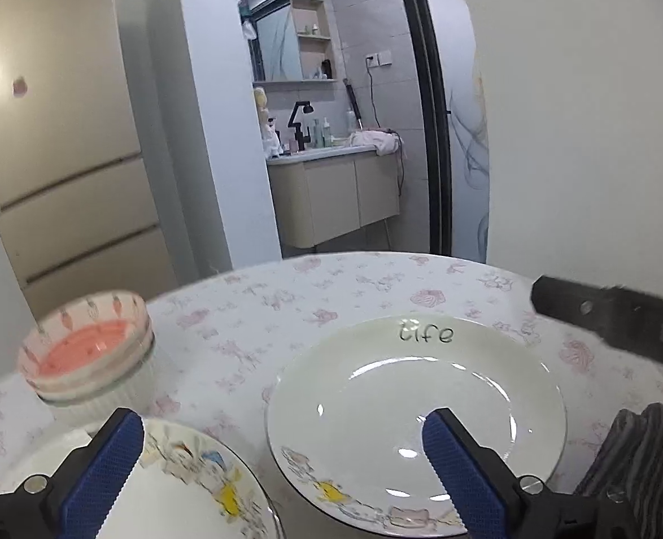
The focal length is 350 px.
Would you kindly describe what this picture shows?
A gripper is over a table with a floral-patterned cover, holding decorated plates and a stack of pink-and-white bowls, with a washbasin area in the background.
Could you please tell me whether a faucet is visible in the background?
Yes, there is a black one.
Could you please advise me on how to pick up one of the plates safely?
Grip the rim gently and keep it level.
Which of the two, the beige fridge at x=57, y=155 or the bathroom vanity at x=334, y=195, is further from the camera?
the bathroom vanity
